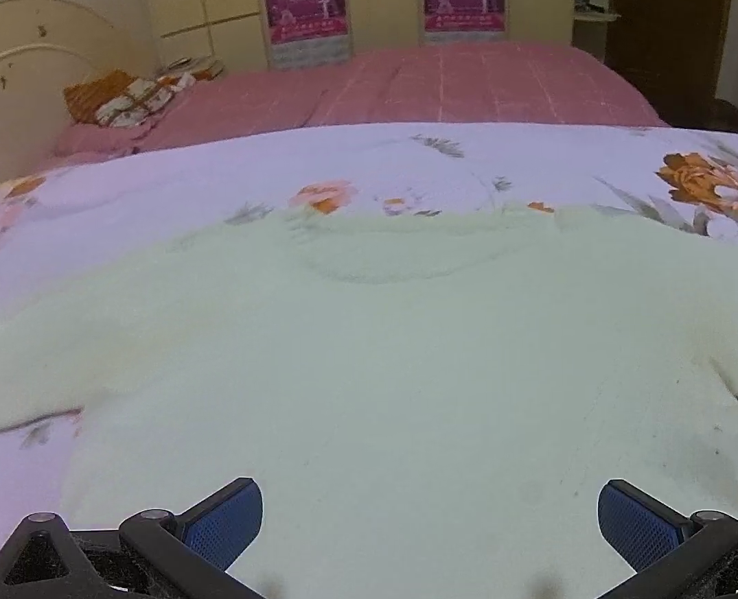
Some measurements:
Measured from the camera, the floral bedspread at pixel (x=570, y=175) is 42.8 cm away.
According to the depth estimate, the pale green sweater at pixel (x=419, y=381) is 26.4 cm from the camera.
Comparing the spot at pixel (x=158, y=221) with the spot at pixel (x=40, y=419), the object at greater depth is the spot at pixel (x=158, y=221).
